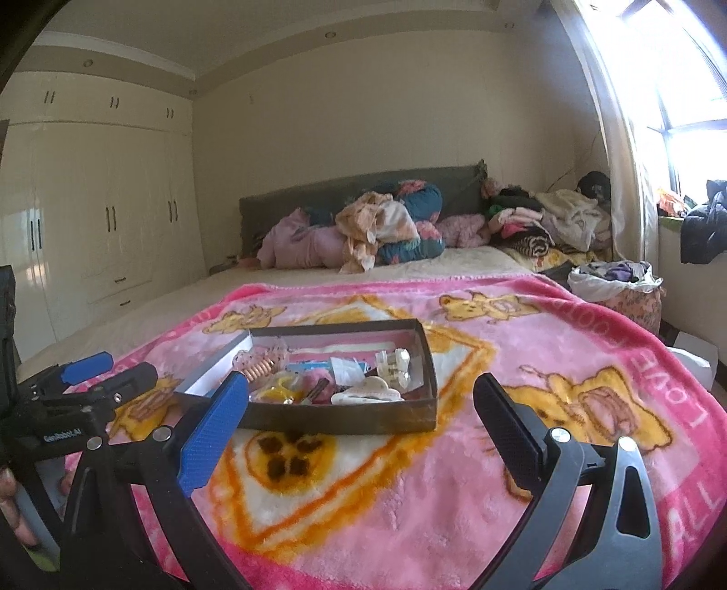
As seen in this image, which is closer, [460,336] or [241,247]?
[460,336]

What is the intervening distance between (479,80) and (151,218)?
3.32 metres

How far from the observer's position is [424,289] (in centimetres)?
76.6

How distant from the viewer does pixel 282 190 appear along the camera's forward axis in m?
2.37

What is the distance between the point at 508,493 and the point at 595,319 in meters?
0.37

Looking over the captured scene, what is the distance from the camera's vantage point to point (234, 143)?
2.39 m

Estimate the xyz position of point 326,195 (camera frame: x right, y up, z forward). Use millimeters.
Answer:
(-287, 839, 2174)

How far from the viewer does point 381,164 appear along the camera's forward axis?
2194 mm

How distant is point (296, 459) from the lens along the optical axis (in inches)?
8.69

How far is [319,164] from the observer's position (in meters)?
2.30

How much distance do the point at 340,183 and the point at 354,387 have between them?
216.3 centimetres

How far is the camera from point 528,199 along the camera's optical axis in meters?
1.56

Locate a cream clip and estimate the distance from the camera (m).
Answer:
[368,393], 0.275 m

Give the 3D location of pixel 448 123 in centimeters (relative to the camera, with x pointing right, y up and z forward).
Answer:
(75.0, 149.2, 196.3)

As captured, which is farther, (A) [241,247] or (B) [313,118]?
(A) [241,247]

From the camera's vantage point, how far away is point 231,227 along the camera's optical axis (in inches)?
103.73

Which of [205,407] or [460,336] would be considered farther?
[460,336]

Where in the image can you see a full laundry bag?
[614,286]

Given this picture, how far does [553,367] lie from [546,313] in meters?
0.20
